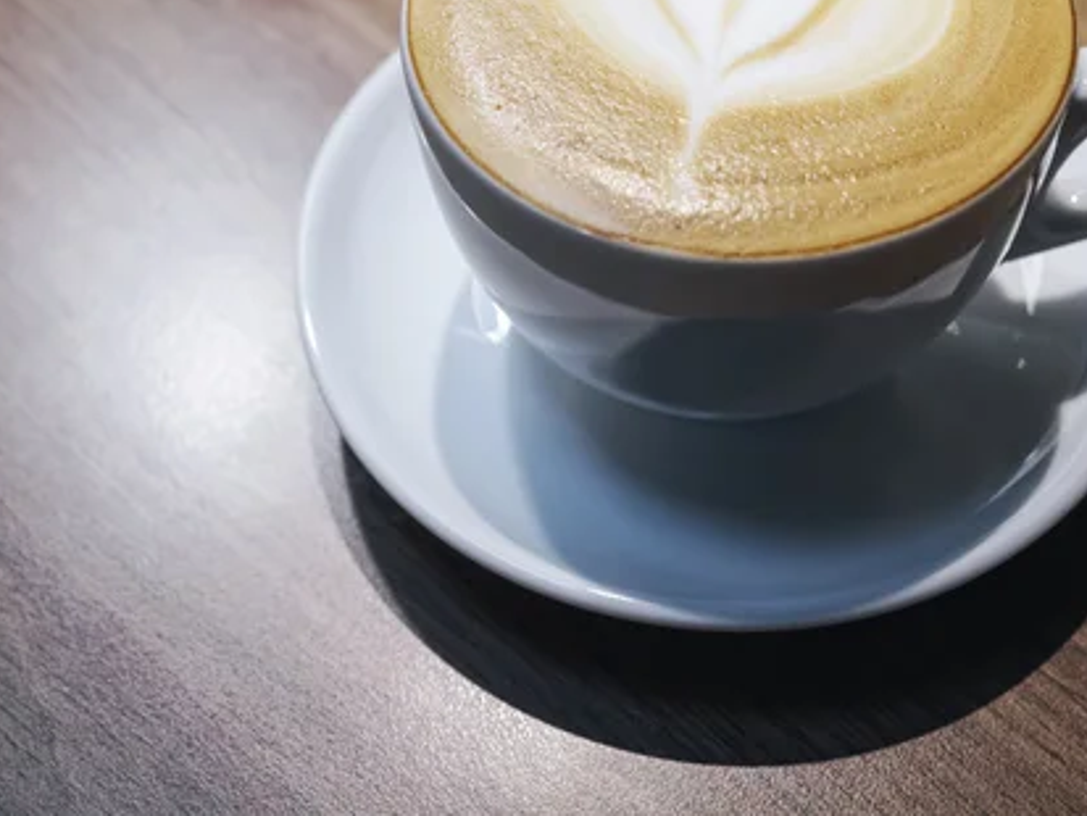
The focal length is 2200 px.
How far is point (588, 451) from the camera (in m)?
0.369
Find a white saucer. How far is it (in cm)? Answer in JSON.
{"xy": [696, 477], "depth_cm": 36.5}
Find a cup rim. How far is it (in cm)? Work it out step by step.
Position in the image: (690, 256)
Edge pixels: (417, 109), (1069, 103)
Apparent size = sqrt((1069 - 417)^2 + (109 - 103)^2) = 652 px
Real size: about 9.6 cm
Depth = focal length * real size / apparent size = 2200 * 9.6 / 652 = 32.4 cm
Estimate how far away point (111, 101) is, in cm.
44.6
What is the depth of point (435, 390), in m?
0.378
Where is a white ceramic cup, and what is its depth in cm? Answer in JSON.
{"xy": [822, 293], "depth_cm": 31.8}
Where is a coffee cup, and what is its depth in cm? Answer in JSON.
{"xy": [709, 196], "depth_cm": 31.8}
